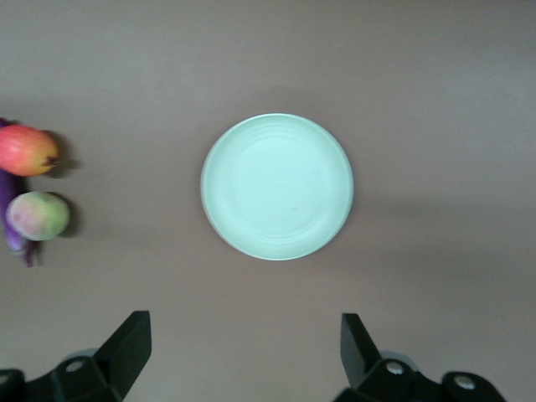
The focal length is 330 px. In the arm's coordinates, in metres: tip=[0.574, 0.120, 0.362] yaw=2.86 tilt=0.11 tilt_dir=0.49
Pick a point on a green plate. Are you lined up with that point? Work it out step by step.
Green plate: at (276, 186)
Going straight down, the gripper lands at: (278, 196)
Error right in the image ≈ -0.003 m
Error up in the image ≈ 0.016 m
Image right, in the arm's axes = (cos(yaw), sin(yaw)) = (cos(2.86), sin(2.86)) = (-0.961, 0.278)
Image up, in the arm's axes = (-sin(yaw), cos(yaw)) = (-0.278, -0.961)
Move = error right × image right + error up × image up = -0.003 × (-0.961, 0.278) + 0.016 × (-0.278, -0.961) = (-0.002, -0.016) m
Target = tip + move = (0.574, 0.120) + (-0.002, -0.016) = (0.572, 0.104) m
Length of the move = √((-0.002)² + (-0.016)²) = 0.016 m
Lined up (within 0.02 m)? 0.016 < 0.02, so yes
